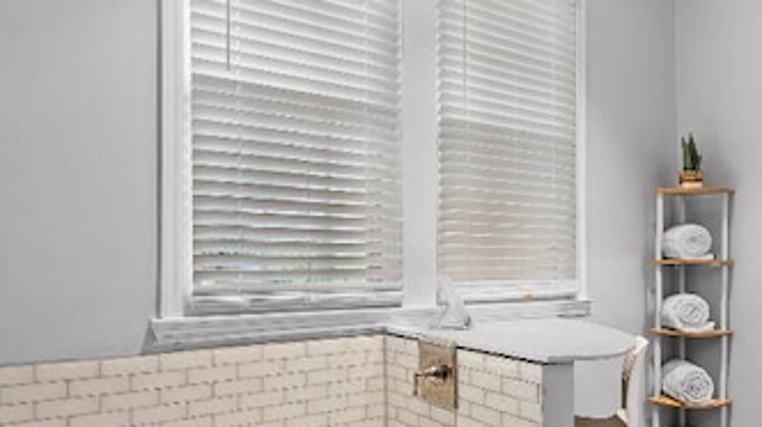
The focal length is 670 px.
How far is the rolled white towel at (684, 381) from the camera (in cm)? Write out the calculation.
Opposite edges: (660, 383), (714, 383)
Actual size ≈ 27.5 cm
Size in pixels = 714 - 660 = 54 px
Depth = focal length · actual size / size in pixels = 670 · 27.5 / 54 = 341.2 cm
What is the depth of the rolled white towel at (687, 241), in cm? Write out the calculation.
Opposite edges: (661, 241), (713, 241)
Actual size ≈ 26.9 cm
Size in pixels = 713 - 661 = 52 px
Depth = focal length · actual size / size in pixels = 670 · 26.9 / 52 = 346.6 cm
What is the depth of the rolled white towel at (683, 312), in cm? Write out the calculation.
Opposite edges: (659, 312), (710, 312)
Actual size ≈ 26.4 cm
Size in pixels = 710 - 659 = 51 px
Depth = focal length · actual size / size in pixels = 670 · 26.4 / 51 = 346.8 cm
